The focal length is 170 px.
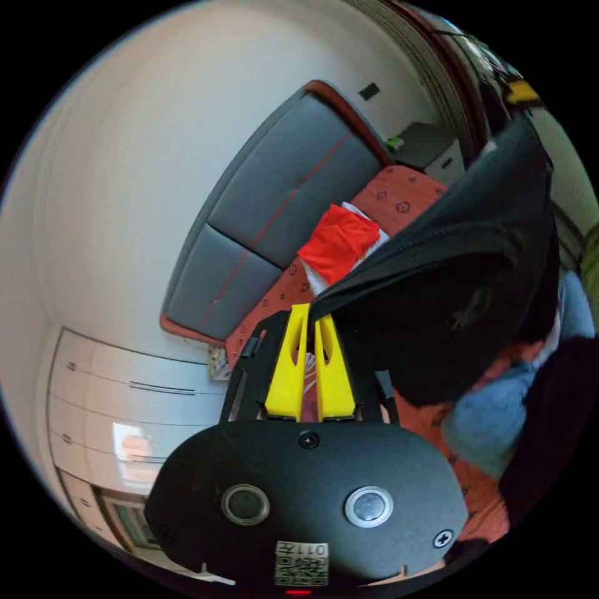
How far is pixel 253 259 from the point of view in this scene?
1.085m

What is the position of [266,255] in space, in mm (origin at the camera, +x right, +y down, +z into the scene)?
(-238, -317, 1097)

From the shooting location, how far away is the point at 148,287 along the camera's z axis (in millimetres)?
1043

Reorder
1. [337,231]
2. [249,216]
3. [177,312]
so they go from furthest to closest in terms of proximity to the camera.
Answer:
[177,312] > [249,216] > [337,231]

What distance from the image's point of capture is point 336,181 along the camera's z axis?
85.8 centimetres

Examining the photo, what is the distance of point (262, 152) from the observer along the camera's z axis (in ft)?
2.215

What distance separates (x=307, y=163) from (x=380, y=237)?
58.8 centimetres

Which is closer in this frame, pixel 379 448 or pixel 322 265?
pixel 379 448

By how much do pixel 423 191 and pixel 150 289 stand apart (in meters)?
1.906

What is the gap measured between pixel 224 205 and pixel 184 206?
281mm

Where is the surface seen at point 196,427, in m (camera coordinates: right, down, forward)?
(-1.143, 1.313, 1.373)

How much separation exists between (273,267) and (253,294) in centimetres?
26.7

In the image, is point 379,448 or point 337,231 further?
point 337,231

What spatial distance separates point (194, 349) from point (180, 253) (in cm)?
117.4

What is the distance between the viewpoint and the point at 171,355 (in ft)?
5.369

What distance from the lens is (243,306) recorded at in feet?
4.272

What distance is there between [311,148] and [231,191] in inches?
19.10

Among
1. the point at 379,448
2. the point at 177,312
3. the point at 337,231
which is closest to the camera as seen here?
the point at 379,448

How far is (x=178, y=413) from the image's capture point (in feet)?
4.389

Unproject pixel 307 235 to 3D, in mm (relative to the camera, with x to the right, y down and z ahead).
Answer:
(30, -434, 1055)

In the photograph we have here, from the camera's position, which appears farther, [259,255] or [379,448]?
[259,255]

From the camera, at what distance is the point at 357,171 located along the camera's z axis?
83.4 centimetres

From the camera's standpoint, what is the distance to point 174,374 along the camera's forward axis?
5.229ft
